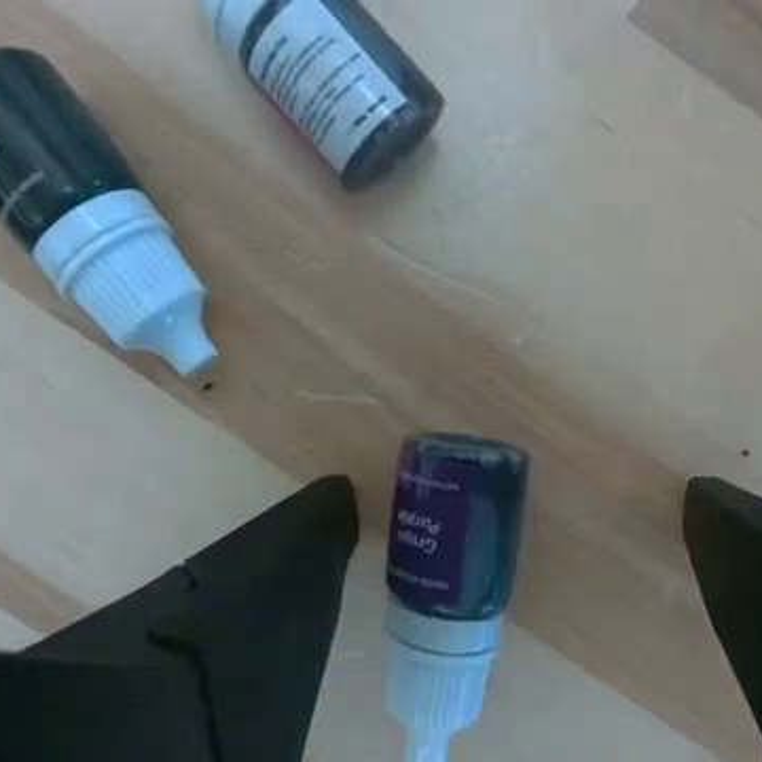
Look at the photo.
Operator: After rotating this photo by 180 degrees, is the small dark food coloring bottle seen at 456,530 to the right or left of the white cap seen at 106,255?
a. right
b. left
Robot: b.
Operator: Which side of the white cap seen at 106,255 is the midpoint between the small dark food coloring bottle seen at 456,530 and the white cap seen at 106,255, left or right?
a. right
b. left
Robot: a.
